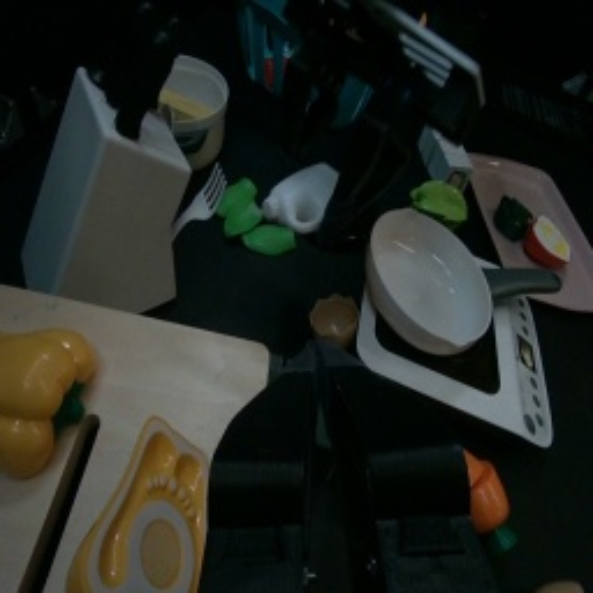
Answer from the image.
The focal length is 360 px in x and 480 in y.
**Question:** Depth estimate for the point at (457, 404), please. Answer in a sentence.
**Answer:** The estimated depth of the point at (457, 404) from the camera is 29.2 centimetres.

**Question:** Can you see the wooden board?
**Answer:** Yes.

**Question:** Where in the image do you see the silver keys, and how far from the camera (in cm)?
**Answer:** The camera can't see the silver keys from here.

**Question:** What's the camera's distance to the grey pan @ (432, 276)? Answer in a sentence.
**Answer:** The picture puts the grey pan @ (432, 276) at a depth of 33.4 centimetres.

